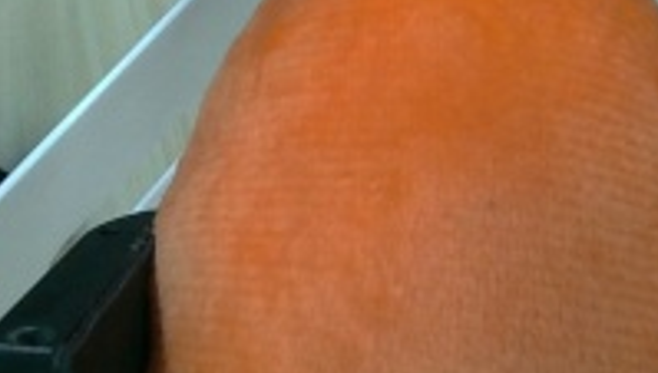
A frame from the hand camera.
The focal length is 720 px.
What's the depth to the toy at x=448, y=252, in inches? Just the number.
3
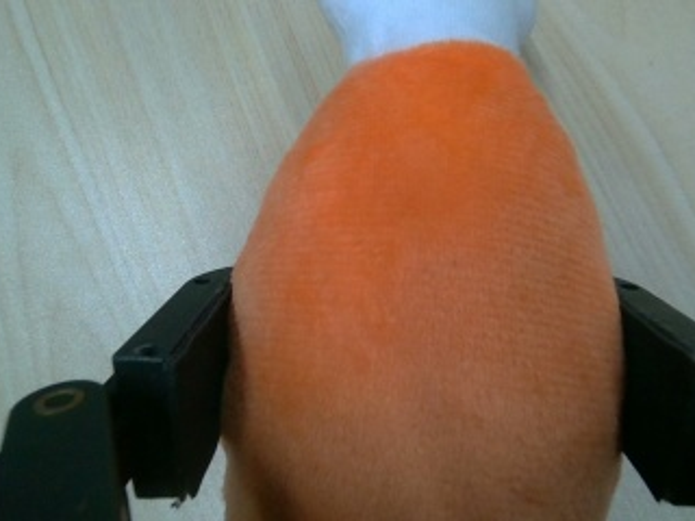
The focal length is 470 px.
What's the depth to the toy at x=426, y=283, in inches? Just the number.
3
